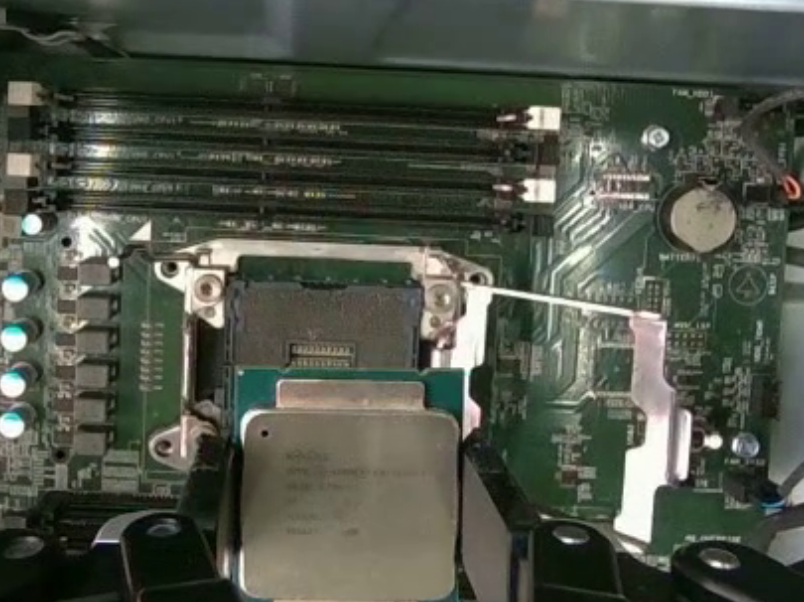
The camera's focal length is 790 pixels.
Judging by the image, how wide do you think the round silver coin battery is? Use millimeters. Leave out the unit.
Answer: 21
What distance is there between the round silver coin battery at (699,217) and the square silver-framed socket at (318,326)? Use millimeters. Leave out the unit.
Answer: 120
Find the depth of the square silver-framed socket. Use millimeters. Leave out the unit.
Answer: 240
